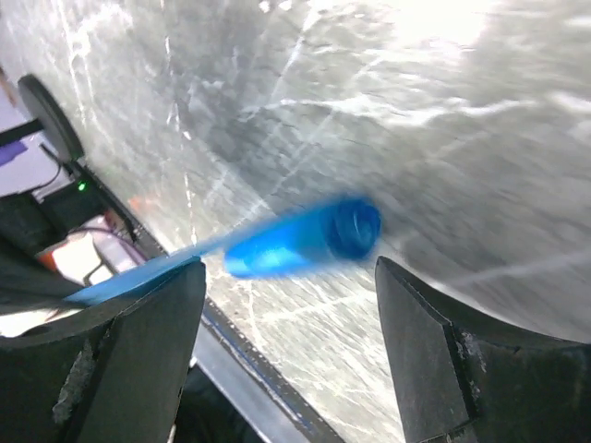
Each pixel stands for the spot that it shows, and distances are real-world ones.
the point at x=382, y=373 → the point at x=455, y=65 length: 19 centimeters
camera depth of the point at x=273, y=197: 20 centimeters
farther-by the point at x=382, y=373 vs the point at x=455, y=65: 13 centimeters
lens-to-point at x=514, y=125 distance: 9 centimeters
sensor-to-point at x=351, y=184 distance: 15 centimeters
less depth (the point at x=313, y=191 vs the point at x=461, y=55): the point at x=461, y=55
